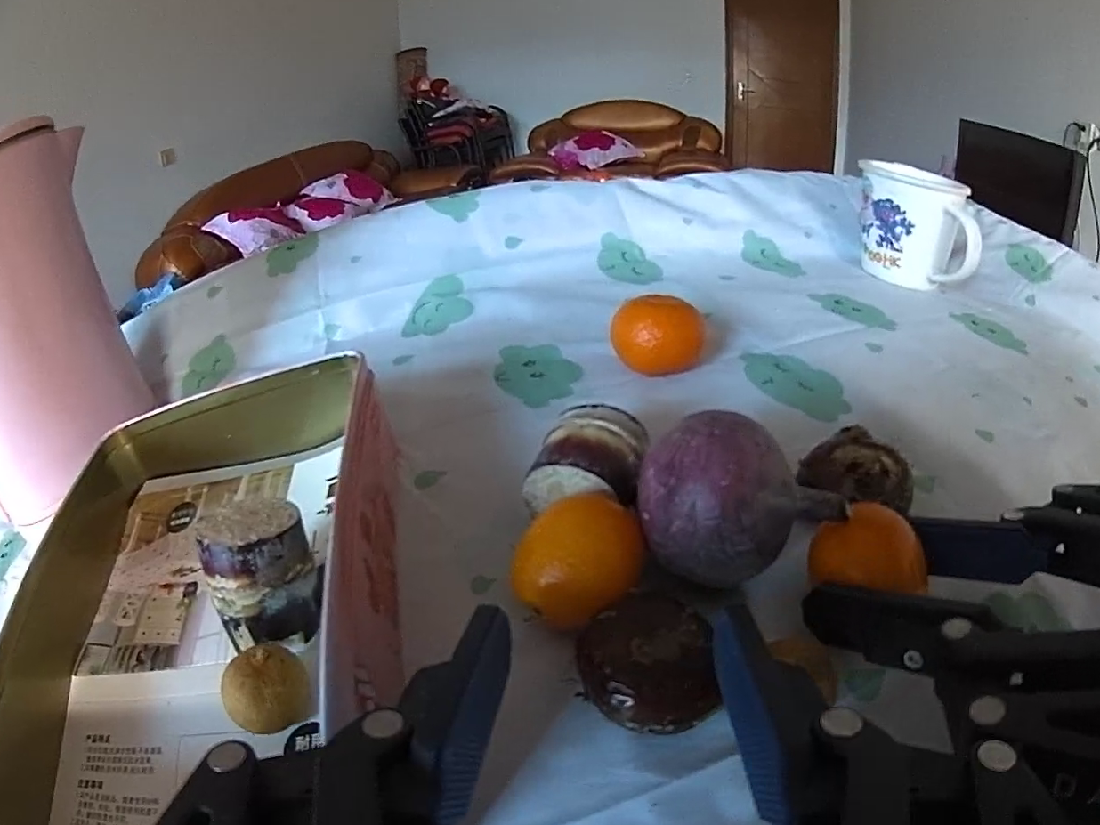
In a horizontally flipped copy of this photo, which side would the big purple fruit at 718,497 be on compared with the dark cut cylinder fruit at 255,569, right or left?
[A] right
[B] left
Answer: B
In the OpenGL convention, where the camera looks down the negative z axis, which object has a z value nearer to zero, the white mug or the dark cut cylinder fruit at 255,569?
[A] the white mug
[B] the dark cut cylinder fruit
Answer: B
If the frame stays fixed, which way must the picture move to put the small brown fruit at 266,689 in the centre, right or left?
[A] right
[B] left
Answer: A
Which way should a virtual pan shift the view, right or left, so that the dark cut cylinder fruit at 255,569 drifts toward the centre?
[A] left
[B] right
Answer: A
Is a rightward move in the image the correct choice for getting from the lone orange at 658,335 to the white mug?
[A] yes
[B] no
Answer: A
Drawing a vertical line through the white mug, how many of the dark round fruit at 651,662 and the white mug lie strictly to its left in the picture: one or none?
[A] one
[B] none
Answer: A
